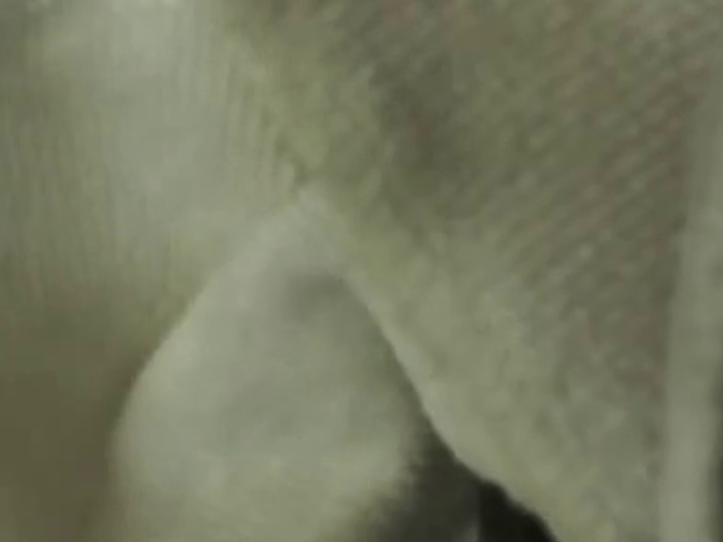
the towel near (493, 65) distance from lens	0.140m.
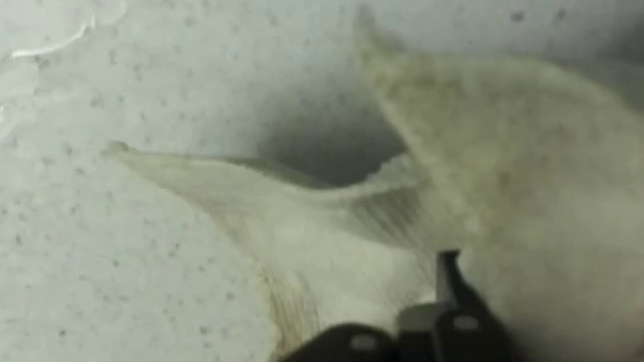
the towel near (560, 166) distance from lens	0.138m.
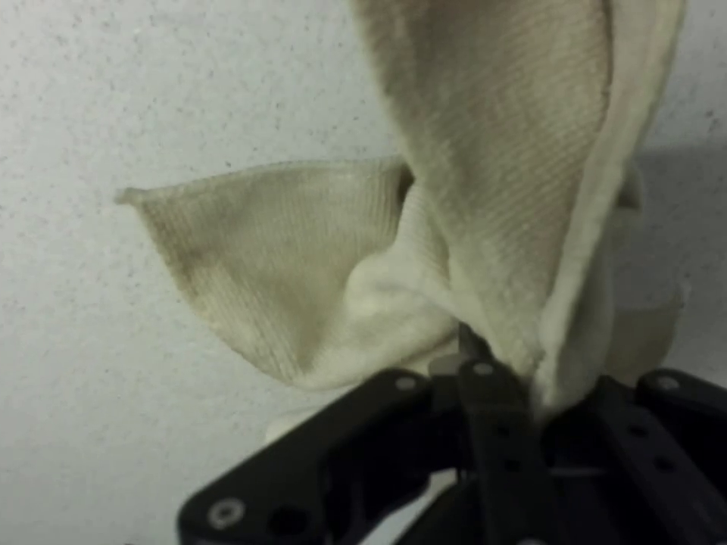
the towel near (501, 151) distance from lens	0.132m.
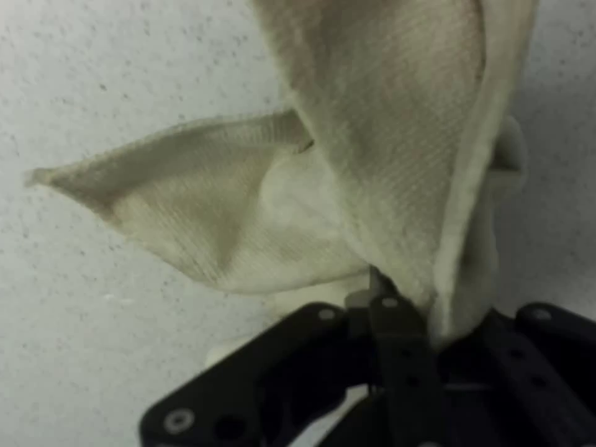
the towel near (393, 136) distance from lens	0.132m.
